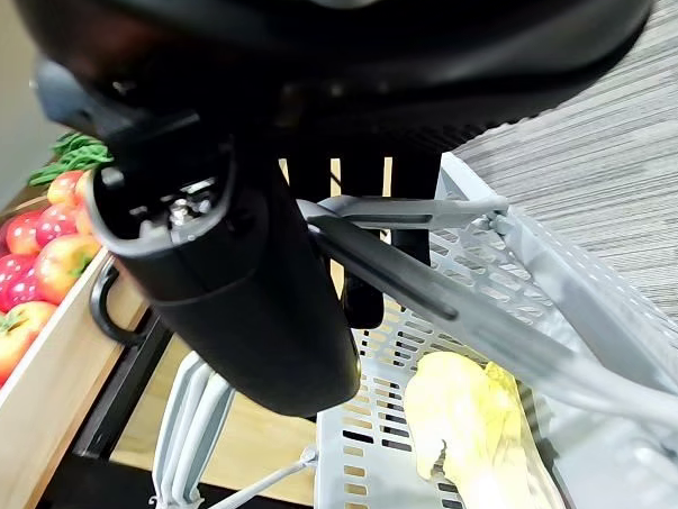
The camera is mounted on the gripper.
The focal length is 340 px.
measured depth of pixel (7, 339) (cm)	28
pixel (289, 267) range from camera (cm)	6
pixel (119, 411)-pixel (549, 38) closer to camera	pixel (549, 38)
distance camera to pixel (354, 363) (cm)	9
